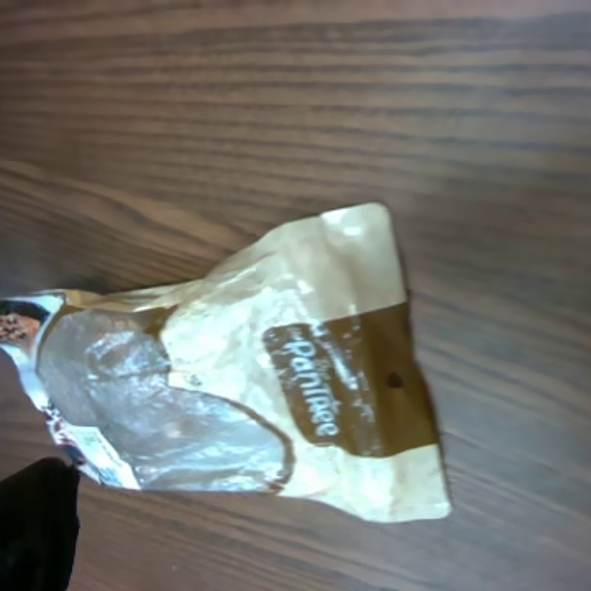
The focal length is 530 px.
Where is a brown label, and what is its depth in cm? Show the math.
Pixel: (348, 371)
Opposite edges: (289, 402), (417, 371)
Span in the image = sqrt((417 - 289)**2 + (402 - 371)**2) = 132 px
True span ~ 6.0 cm
Distance = focal length * true span / span in the image = 530 * 6.0 / 132 = 24.1 cm
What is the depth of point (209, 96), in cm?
23.4
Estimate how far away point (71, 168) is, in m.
0.27
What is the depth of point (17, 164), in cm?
28.7
